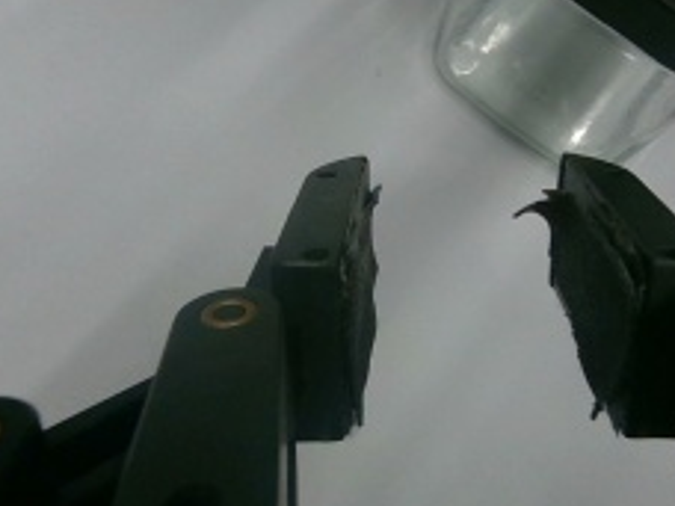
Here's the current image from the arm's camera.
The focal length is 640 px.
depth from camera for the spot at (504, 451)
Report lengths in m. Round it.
0.18 m
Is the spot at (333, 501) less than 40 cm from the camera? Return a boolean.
True
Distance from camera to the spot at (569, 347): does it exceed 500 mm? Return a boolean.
False
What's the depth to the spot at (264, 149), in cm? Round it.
19 cm
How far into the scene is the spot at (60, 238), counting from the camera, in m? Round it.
0.18 m
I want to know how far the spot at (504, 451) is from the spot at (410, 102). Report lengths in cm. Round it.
11 cm
